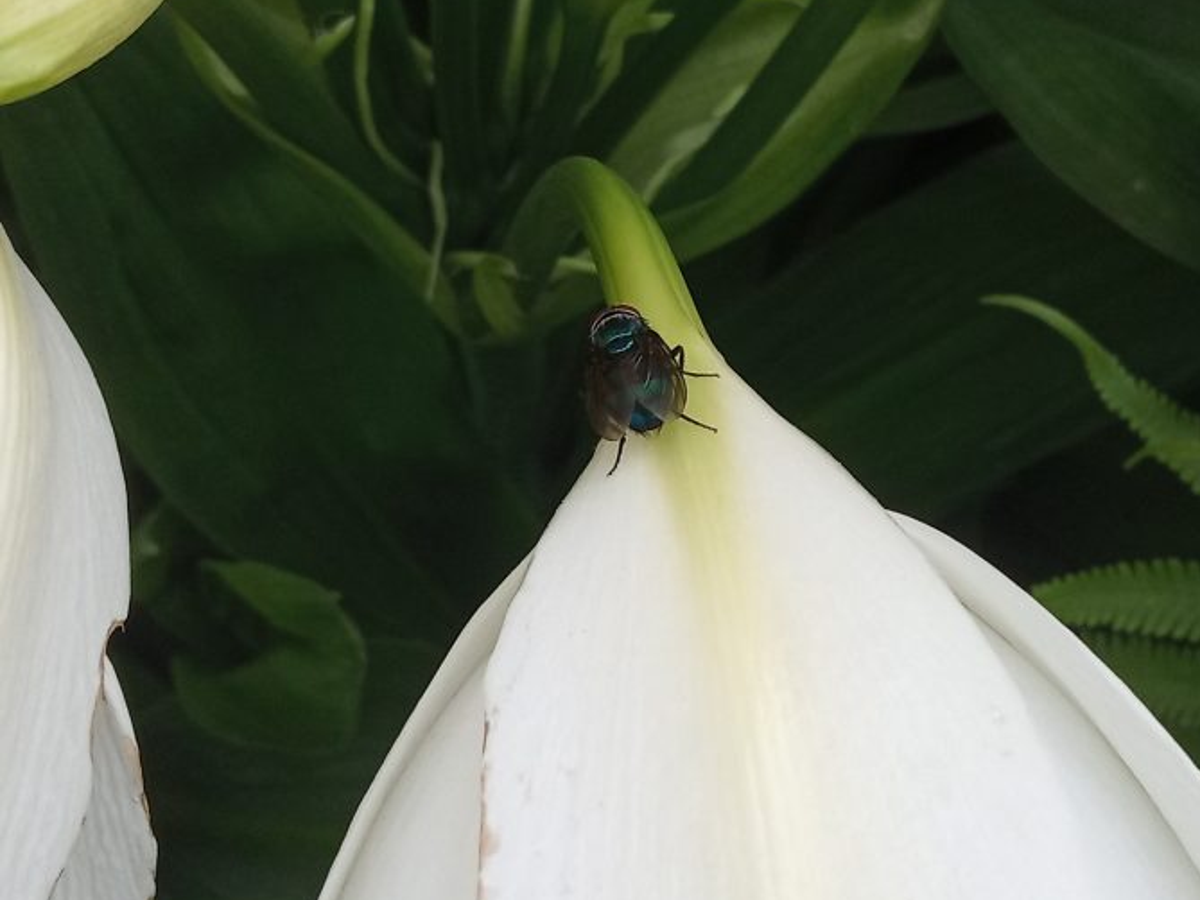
Question: Could you estimate how far the blue bottle fly at (635, 379) is from the camera, in m?
Answer: Roughly 0.224m

Question: The spot at (226, 226) and the spot at (1026, 804): which is further from the camera?
Answer: The spot at (226, 226)

Question: Camera distance of the spot at (779, 642), in m?
Answer: Roughly 0.207m

